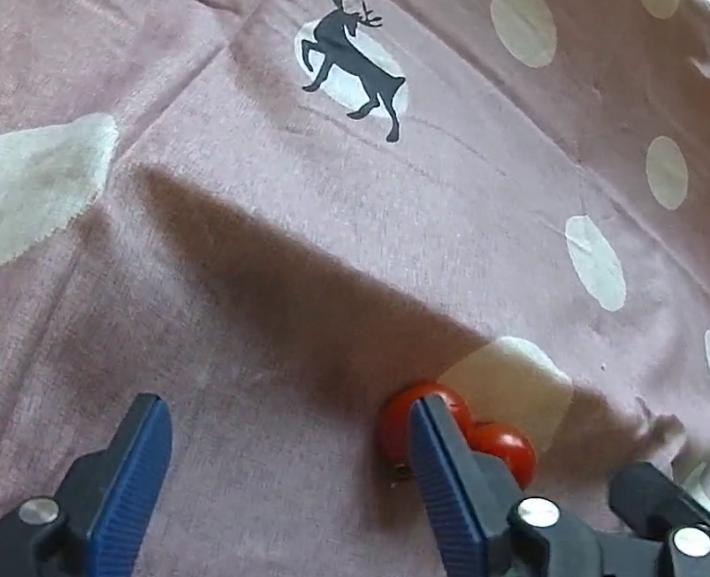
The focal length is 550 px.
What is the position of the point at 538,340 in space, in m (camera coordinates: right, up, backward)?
(0.074, -0.021, -0.209)

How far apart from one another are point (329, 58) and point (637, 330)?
0.809 ft

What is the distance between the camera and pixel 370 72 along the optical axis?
25.5 cm

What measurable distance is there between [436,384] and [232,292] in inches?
2.94

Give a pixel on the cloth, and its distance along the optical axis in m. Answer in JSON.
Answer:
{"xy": [31, 28], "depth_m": 0.165}

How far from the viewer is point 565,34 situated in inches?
14.33

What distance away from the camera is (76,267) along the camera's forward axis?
0.12 m

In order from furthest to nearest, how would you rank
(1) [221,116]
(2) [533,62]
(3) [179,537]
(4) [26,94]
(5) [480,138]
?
1. (2) [533,62]
2. (5) [480,138]
3. (1) [221,116]
4. (4) [26,94]
5. (3) [179,537]

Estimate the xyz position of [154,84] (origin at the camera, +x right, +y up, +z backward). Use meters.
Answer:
(-0.066, 0.069, -0.164)

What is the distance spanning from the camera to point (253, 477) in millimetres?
147

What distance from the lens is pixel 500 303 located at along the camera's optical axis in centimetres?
20.9

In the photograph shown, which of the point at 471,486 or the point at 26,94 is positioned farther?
the point at 26,94

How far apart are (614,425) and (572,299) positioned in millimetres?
84

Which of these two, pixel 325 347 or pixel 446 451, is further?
pixel 325 347

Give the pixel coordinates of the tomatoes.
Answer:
[397,421]

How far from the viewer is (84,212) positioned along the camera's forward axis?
119 millimetres

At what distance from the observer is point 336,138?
0.21m

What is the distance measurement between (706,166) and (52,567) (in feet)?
1.84

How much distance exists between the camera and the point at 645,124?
1.333 feet
